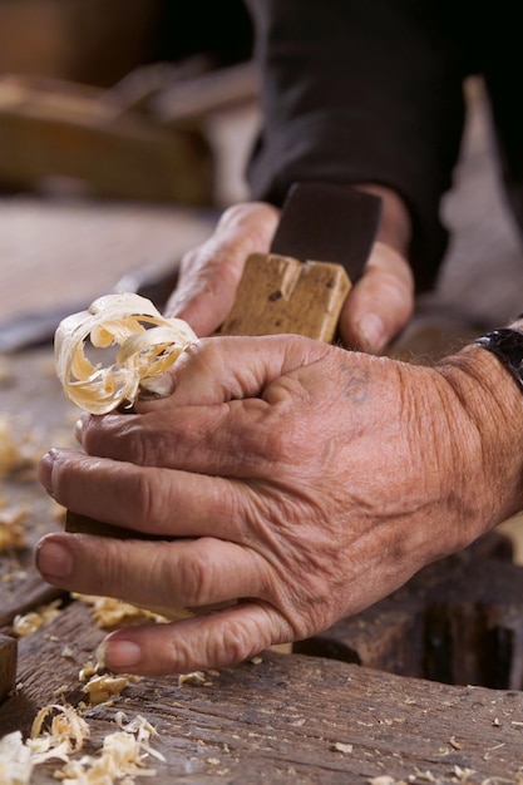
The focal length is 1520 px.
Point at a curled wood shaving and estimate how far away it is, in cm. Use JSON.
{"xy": [132, 354], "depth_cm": 53.4}
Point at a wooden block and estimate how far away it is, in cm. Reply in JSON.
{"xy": [287, 297], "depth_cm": 61.1}
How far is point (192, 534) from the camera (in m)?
0.516
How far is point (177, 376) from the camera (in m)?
0.531
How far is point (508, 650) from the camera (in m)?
0.622
